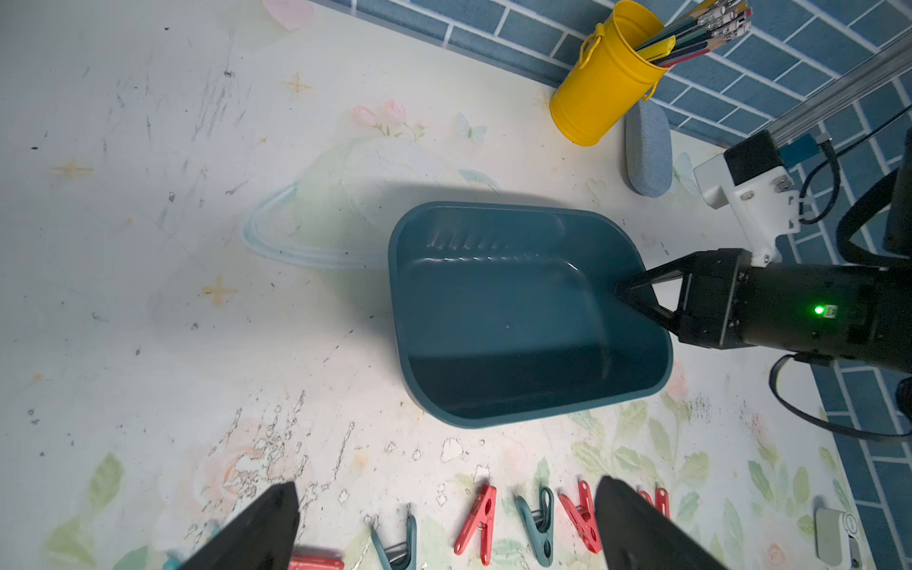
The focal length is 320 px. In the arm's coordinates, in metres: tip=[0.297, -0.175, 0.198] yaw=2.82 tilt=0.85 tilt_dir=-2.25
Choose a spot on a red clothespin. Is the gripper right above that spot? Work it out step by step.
Red clothespin: pixel (479, 519)
Where the gripper would land: (363, 437)
Error right in the picture: about 0.097 m
Error up in the picture: about -0.060 m
Picture right, in the arm's axes = (cos(yaw), sin(yaw)) = (cos(2.82), sin(2.82)) = (-0.949, 0.316)
Picture up, in the arm's axes = (-sin(yaw), cos(yaw)) = (-0.316, -0.949)
Move = error right * picture right + error up * picture up = 0.097 * (-0.949, 0.316) + (-0.060) * (-0.316, -0.949) = (-0.073, 0.088) m
New position = tip + move = (0.297, -0.175) + (-0.073, 0.088) = (0.224, -0.087) m
Distance to move = sqrt((-0.073)^2 + 0.088^2) = 0.114 m
Lined up (within 0.02 m)? 0.114 >= 0.02, so no
